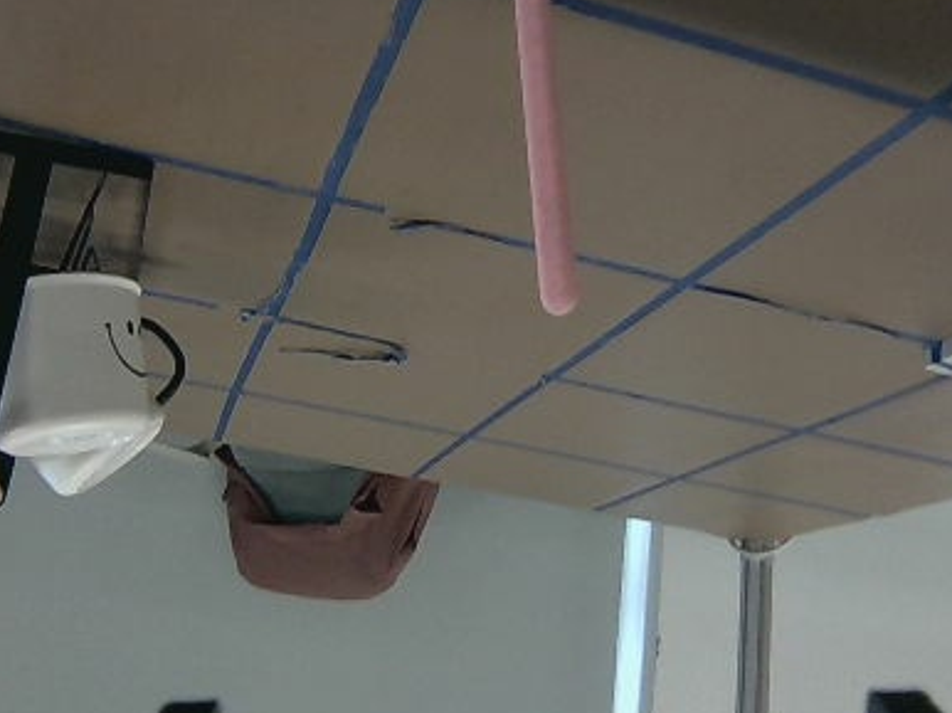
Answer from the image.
how wide the white mug seen at (x=80, y=413) is, in cm? Round it.
About 10 cm
